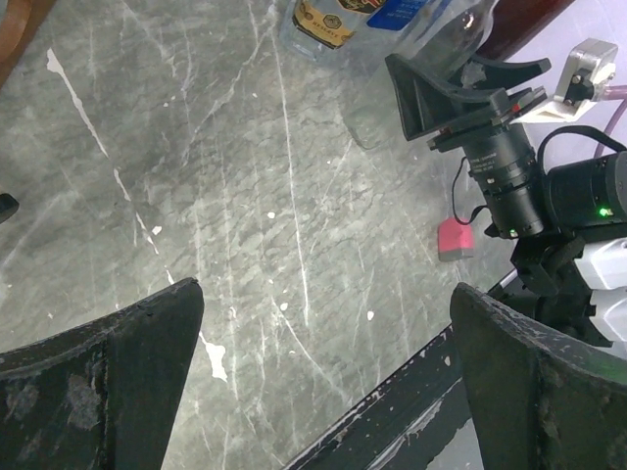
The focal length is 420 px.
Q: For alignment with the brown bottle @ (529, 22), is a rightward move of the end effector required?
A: Yep
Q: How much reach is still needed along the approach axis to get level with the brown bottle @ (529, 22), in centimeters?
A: About 34.6 centimeters
